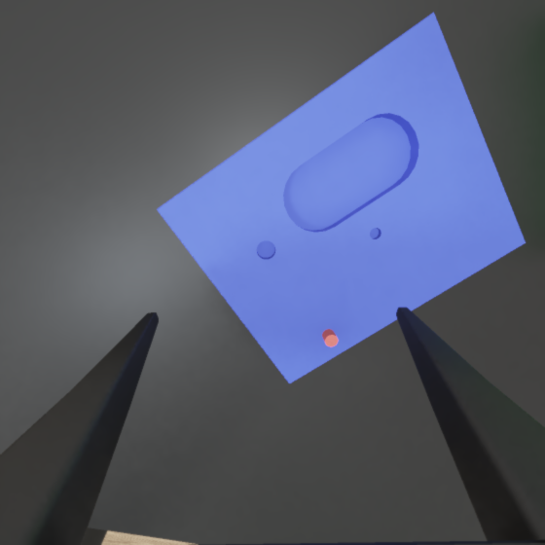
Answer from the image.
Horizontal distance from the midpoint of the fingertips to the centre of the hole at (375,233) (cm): 6.2 centimetres
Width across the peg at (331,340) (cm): 0.7 centimetres
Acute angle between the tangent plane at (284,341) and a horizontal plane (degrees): 0°
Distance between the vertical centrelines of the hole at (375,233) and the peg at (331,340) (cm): 6.3 centimetres
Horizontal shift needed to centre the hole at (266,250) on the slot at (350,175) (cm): 5.7 centimetres
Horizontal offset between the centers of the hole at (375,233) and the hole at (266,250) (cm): 5.9 centimetres
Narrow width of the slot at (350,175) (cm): 3.6 centimetres
